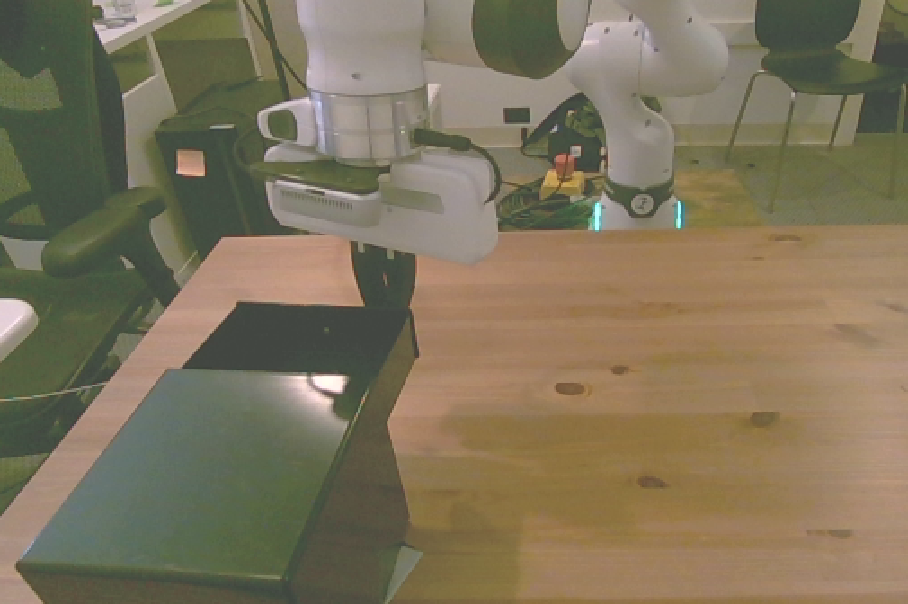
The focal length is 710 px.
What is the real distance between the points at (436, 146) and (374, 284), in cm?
13.8
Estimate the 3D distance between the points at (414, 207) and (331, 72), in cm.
10.9
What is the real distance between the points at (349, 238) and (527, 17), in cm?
22.4
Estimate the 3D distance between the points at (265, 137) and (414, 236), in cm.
13.8
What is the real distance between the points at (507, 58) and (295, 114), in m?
0.16
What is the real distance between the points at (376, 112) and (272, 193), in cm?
14.4
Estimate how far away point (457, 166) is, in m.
0.50
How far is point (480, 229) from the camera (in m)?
0.51
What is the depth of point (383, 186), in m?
0.53
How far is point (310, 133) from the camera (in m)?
0.51
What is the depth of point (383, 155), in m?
0.50
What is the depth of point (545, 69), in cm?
52.1
